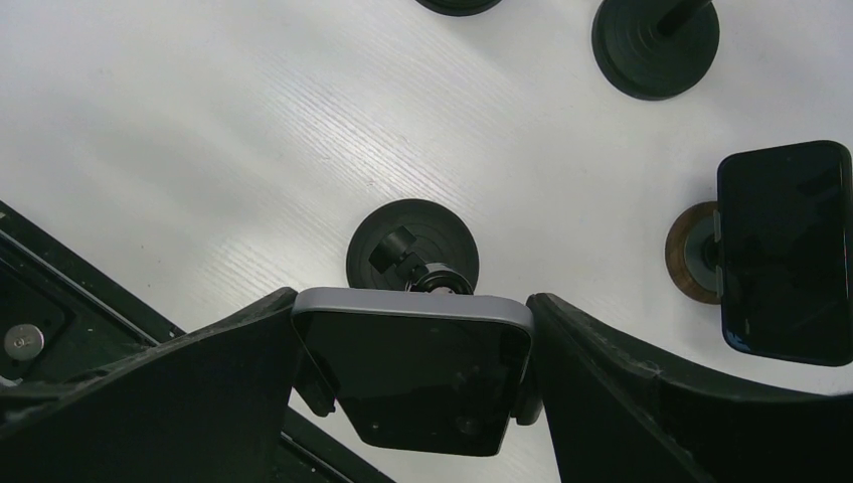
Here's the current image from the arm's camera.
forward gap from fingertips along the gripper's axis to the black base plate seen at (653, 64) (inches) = 10.9
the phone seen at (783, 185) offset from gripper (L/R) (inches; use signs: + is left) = -10.1
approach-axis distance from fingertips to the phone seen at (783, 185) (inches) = 5.6
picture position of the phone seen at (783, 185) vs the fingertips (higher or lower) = higher
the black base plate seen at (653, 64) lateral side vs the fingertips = right
